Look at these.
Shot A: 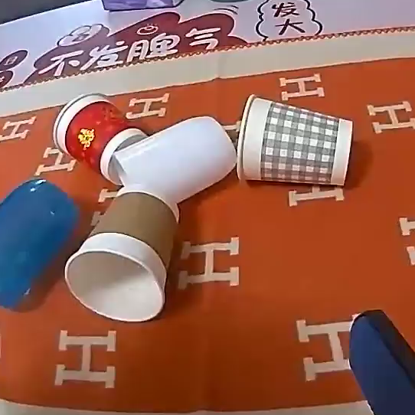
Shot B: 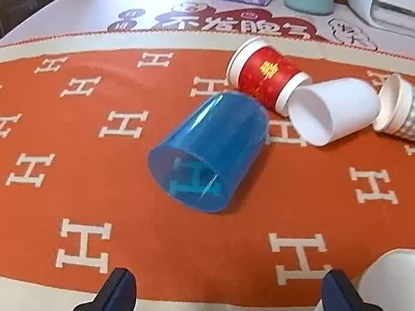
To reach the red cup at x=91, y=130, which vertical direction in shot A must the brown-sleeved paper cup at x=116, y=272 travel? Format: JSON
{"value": "up"}
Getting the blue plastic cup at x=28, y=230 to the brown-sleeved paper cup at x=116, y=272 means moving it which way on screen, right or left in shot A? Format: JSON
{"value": "right"}
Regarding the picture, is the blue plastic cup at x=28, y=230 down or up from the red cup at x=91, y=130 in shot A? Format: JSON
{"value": "down"}
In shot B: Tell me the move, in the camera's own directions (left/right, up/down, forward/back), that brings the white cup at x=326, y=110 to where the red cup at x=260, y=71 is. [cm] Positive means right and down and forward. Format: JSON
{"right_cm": -6.2, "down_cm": -5.1, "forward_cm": 3.2}
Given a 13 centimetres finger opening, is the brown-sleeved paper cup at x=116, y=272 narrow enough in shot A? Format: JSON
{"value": true}
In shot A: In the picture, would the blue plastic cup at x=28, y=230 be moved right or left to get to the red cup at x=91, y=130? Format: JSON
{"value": "right"}
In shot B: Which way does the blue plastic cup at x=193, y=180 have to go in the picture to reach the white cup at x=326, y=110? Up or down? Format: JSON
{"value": "up"}
